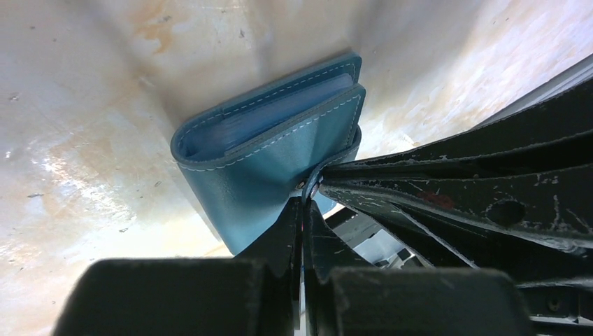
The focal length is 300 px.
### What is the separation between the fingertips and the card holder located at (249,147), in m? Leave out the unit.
0.06

